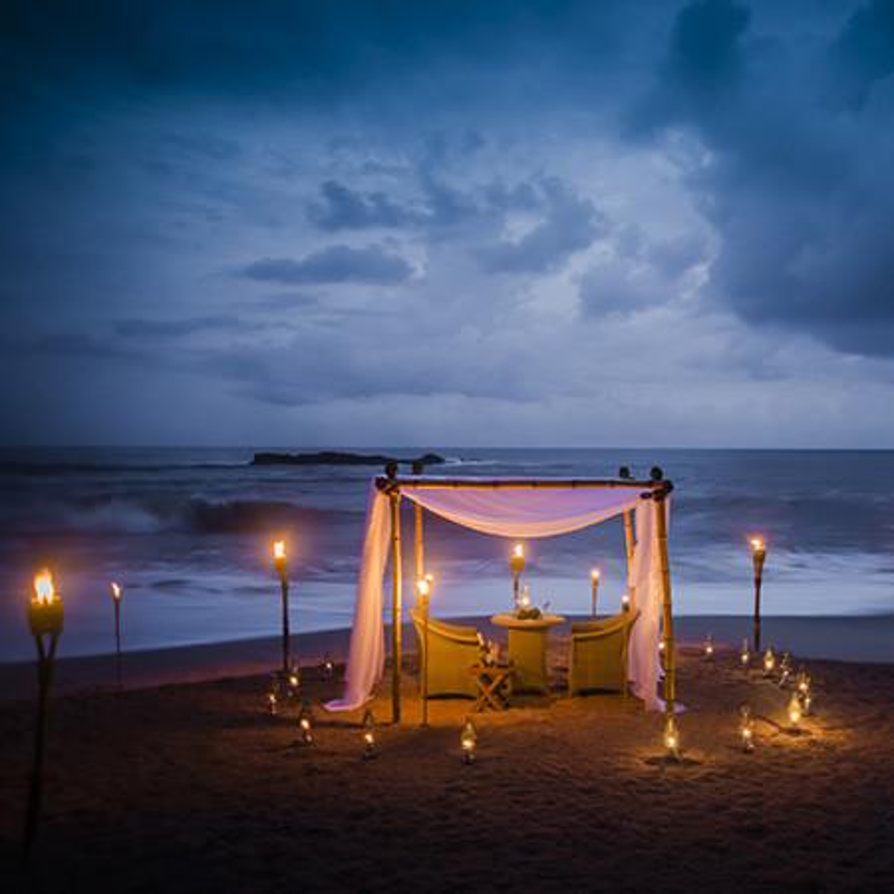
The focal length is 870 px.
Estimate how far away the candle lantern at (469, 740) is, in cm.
637.5
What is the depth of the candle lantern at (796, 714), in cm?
713.7
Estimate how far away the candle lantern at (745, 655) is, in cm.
968.0
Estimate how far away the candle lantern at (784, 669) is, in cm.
902.3
